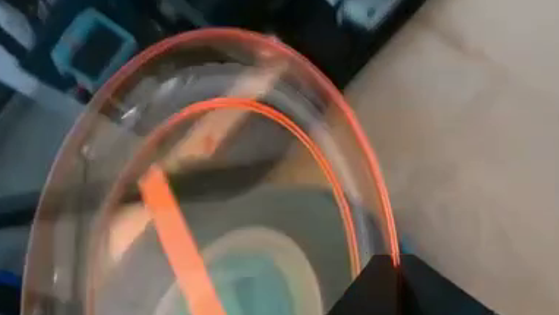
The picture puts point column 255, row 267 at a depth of 15.2 centimeters.
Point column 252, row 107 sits 16.4 centimeters from the camera.
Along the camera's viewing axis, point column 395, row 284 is 8.4 centimeters out.
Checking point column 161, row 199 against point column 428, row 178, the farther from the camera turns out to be point column 428, row 178.
